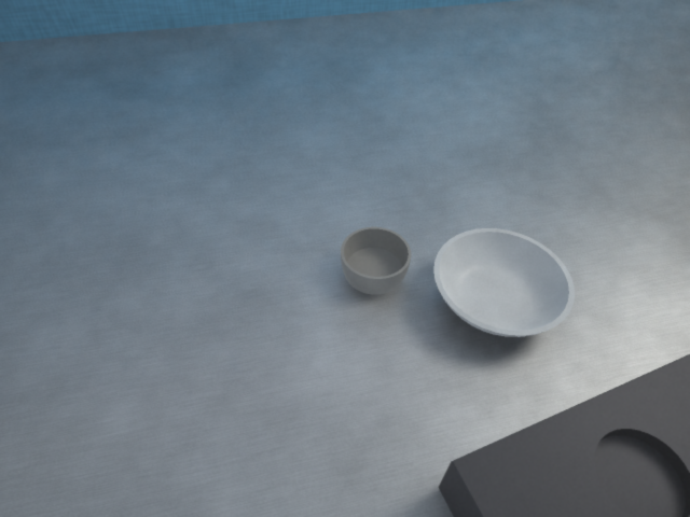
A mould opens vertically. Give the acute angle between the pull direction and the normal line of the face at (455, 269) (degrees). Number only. 44
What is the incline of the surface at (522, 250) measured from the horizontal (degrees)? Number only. 57
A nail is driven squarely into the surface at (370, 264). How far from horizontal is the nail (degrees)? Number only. 90
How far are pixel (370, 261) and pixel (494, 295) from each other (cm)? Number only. 7.7
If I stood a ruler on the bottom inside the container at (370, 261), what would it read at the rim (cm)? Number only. 1.5
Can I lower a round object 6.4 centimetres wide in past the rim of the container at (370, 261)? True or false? false
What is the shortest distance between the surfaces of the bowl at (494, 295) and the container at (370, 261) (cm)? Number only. 1.4
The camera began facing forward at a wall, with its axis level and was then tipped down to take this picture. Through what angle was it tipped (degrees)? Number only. 48
